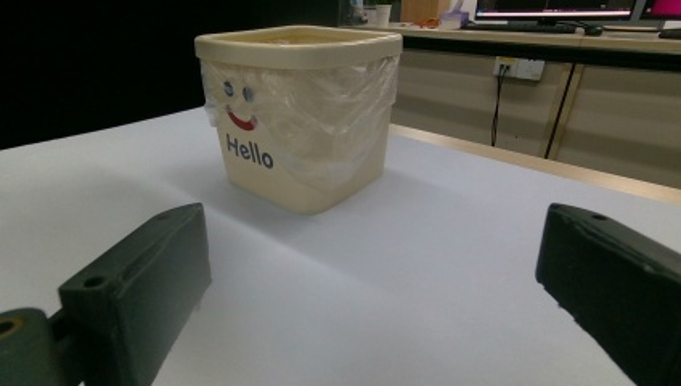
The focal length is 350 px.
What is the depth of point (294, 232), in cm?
29.8
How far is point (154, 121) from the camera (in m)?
0.573
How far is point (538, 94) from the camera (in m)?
1.309
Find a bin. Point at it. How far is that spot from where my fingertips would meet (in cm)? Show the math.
Where the fingertips would meet: at (367, 219), depth ≈ 11.2 cm
Bin: at (301, 79), depth ≈ 26.1 cm
Forward = object depth − fingertip depth = 26.1 − 11.2 = 14.9 cm
Right of the fingertips ≈ -3.7 cm
Down from the fingertips ≈ -9.4 cm
Distance = √(forward² + right² + down²) = √(14.9² + (-3.7)² + (-9.4)²) = 18.0 cm
